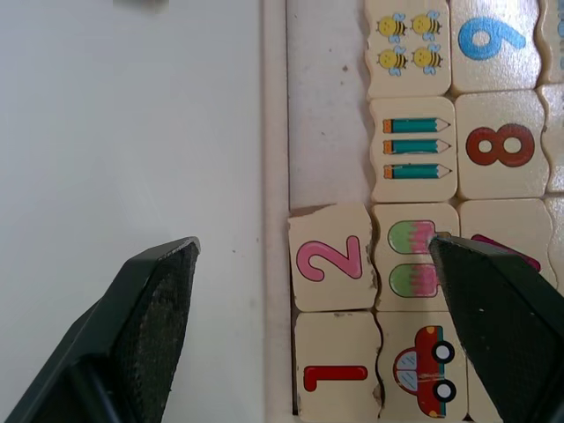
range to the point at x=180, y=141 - 0.128 metres
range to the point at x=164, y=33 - 0.132 metres
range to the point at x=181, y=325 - 0.087 metres
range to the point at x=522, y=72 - 0.112 metres
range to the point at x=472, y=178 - 0.112 metres
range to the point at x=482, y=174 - 0.112 metres
